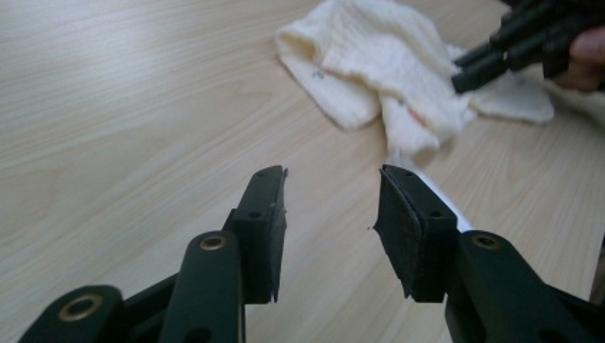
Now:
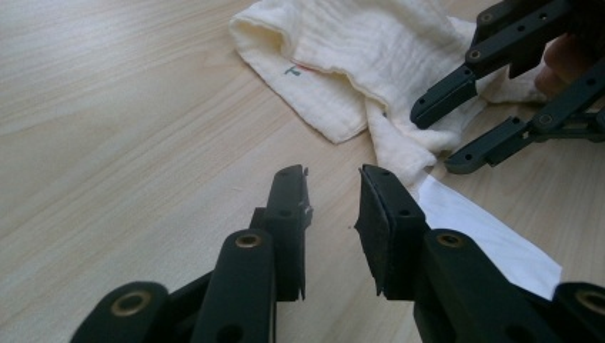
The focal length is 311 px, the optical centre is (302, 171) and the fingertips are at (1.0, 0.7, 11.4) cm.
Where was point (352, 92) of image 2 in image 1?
[366, 92]
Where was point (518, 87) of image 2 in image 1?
[509, 102]
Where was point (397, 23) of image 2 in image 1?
[406, 46]
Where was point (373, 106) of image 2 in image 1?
[386, 97]
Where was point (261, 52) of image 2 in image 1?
[297, 57]
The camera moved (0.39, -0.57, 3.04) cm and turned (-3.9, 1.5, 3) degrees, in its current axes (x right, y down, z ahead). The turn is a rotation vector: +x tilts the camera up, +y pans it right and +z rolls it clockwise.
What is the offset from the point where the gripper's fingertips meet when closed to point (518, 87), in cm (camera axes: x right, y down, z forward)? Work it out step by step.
In image 1: (509, 102)
Lens distortion: small
With the camera's turn undone = (509, 102) rotated by (3.9, -1.5, -3) degrees = (497, 70)
Shift in x = 497 − 518 = -21 px
Pixels from centre = 497 − 302 = 195 px
Depth = (focal length × move right − pixels from centre × move ahead) / shift = (311 × 0.39 − 195 × 3.04) / (-21) = (121.29 − 592.8) / (-21) = -471.51 / (-21) = 22.5 cm
Right of the camera ≈ 15.8 cm
Down from the camera ≈ -6.1 cm
From the fingertips = (right, down, depth) − fingertips = (15.8, -6.1, 22.5) − (1.0, 0.7, 11.4) = (14.8, -6.8, 11.1) cm
If I closed now, would that point be between the fingertips? no
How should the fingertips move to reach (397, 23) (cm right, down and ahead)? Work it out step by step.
In image 1: (406, 46)
Lens distortion: small
With the camera's turn undone = (406, 46) rotated by (3.9, -1.5, -3) degrees = (393, 17)
Shift in y = 17 − 23 = -6 px, too small to triangulate
Depth by eye ≈ 20.1 cm
Right of the camera = (x − centre x) × depth / focal length = (397 − 302) × 20.1 / 311 = 6.1 cm
Down from the camera = (y − centre y) × depth / focal length = (23 − 171) × 20.1 / 311 = -9.6 cm
From the fingertips = (right, down, depth) − fingertips = (6.1, -9.6, 20.1) − (1.0, 0.7, 11.4) = (5.1, -10.3, 8.7) cm
If I closed now, would that point be between the fingertips? no
